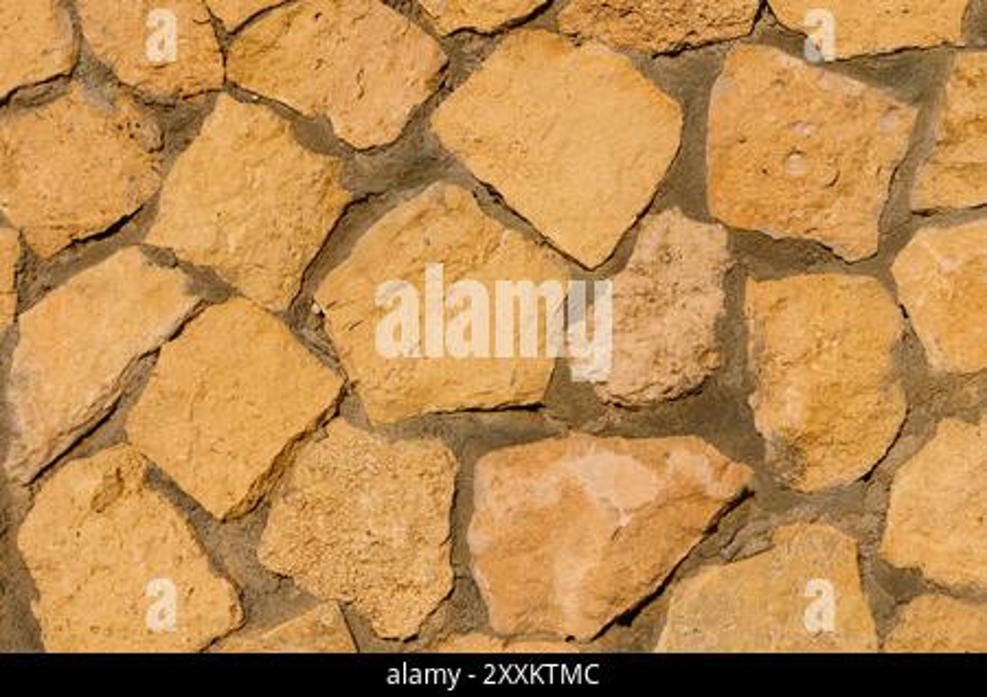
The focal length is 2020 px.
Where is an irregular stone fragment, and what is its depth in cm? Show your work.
Location: (588, 527)
Edge pixels: (474, 575), (744, 465)
Apparent span = sqrt((744 - 474)^2 + (575 - 465)^2) = 292 px
Actual span ≈ 30.0 cm
Distance from the camera = focal length * actual span / apparent span = 2020 * 30.0 / 292 = 207.5 cm
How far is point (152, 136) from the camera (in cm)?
212.2
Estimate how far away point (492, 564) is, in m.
2.096
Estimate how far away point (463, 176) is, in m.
2.101
